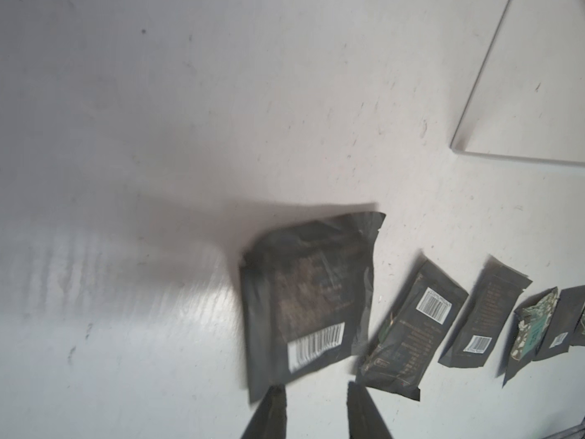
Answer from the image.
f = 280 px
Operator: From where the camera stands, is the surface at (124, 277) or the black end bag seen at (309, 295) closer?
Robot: The surface at (124, 277) is in front.
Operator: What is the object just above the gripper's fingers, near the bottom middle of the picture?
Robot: A dark packet with a barcode
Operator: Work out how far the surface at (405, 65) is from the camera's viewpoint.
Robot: I'd estimate 13.4 centimetres.
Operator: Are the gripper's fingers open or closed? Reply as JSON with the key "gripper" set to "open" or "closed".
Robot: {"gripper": "open"}
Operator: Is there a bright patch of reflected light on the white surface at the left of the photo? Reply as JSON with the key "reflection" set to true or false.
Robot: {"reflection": true}
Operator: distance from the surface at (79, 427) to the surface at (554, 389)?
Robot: Somewhere around 59.0 centimetres.
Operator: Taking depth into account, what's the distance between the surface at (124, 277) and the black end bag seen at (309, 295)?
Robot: Around 8.5 centimetres, point to point.
